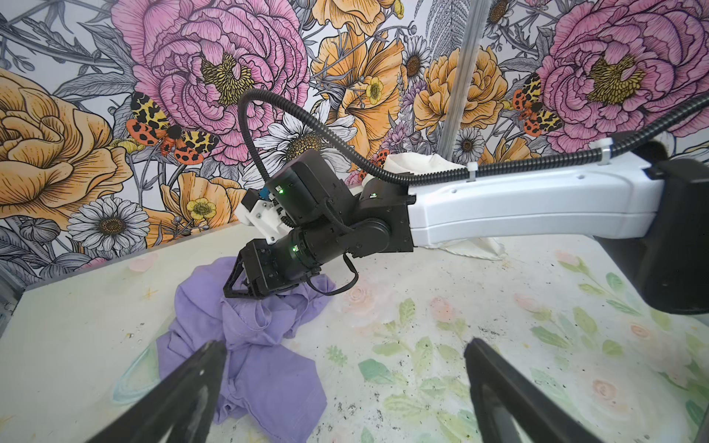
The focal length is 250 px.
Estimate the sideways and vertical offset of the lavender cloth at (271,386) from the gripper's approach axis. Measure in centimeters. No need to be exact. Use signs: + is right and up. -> [-9, -25]
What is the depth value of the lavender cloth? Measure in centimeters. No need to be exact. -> 32
